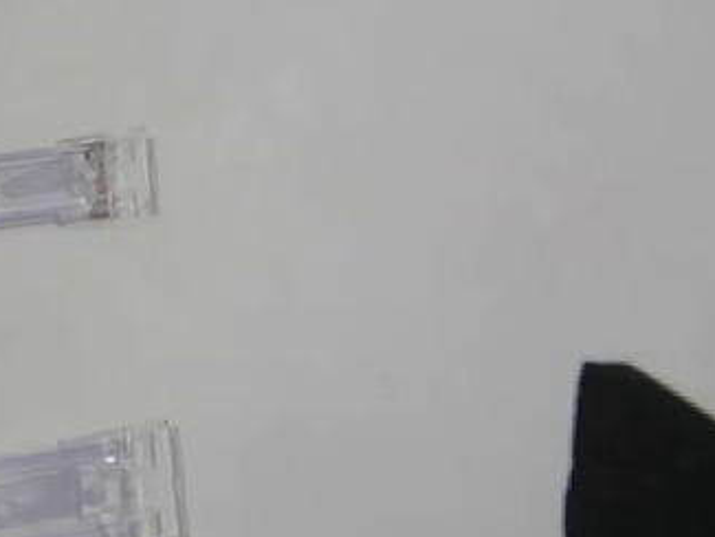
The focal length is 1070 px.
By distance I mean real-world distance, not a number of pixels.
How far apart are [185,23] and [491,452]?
8.75 inches

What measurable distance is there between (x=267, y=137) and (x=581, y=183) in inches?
4.66

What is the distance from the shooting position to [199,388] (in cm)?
35.2

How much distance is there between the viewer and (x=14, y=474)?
33.3cm

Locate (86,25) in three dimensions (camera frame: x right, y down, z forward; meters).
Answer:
(-0.115, -0.104, 0.445)

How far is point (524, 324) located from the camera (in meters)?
0.371

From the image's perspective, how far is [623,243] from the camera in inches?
15.38

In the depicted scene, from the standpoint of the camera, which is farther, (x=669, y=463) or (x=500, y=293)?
(x=500, y=293)

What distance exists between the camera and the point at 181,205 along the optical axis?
39.4cm

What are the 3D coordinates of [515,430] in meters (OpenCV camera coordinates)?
(0.049, 0.050, 0.349)

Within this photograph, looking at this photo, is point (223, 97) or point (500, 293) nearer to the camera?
point (500, 293)

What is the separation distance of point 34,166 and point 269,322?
0.379 feet

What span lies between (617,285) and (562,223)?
30 mm

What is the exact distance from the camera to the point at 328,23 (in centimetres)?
44.9

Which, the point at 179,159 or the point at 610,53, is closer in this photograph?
the point at 179,159

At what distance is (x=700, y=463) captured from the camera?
98mm

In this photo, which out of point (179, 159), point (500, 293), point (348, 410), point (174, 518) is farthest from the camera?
point (179, 159)

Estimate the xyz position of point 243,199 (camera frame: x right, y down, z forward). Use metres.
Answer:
(-0.042, -0.026, 0.396)

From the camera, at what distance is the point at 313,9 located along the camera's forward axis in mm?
453

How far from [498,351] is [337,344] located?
2.08 inches

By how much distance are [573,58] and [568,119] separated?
34 mm

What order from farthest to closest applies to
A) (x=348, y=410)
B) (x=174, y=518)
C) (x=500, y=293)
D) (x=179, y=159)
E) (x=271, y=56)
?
(x=271, y=56)
(x=179, y=159)
(x=500, y=293)
(x=348, y=410)
(x=174, y=518)

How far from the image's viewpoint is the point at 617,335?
1.214 ft
